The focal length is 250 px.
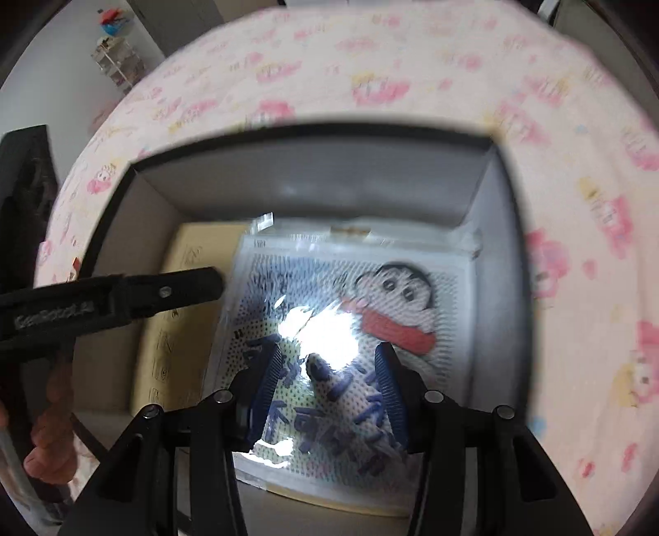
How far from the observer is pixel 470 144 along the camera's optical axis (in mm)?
117

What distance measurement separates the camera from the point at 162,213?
219 millimetres

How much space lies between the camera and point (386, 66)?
296 mm

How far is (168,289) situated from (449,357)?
0.541ft

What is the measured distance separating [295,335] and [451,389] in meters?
0.104

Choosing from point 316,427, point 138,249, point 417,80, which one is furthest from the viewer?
point 417,80

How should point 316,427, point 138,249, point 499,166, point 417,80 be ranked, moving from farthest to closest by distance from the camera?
point 417,80 > point 138,249 > point 316,427 > point 499,166

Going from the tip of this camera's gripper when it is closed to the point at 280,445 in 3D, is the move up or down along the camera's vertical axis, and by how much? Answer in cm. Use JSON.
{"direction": "down", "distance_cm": 6.9}

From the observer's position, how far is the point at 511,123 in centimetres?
21.1

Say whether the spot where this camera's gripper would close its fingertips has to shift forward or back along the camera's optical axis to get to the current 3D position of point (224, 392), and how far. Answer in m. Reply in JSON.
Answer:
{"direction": "back", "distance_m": 0.052}

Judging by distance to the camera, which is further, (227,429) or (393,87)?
(393,87)

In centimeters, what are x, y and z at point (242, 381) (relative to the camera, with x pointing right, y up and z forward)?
(-3.1, -3.7, 8.6)

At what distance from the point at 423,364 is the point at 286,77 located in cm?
46.1

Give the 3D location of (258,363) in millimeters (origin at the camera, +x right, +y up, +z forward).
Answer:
(-28, -33, 97)

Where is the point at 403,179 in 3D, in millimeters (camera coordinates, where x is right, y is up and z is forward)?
(52, 70, 160)

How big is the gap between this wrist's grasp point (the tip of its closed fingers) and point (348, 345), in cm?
2.5

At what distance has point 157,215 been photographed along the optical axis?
0.213 meters

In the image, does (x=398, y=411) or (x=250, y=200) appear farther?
(x=250, y=200)

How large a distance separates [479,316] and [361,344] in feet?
0.246

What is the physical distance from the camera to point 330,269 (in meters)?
0.171

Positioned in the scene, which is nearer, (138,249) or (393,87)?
(138,249)

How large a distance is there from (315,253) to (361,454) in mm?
137

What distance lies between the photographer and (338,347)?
152 mm

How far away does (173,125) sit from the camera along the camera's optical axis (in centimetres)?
36.0

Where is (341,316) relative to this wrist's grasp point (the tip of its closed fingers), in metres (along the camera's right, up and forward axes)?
(0.008, 0.014, 0.029)

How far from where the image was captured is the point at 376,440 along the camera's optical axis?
127 mm

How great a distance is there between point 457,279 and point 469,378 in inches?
2.52
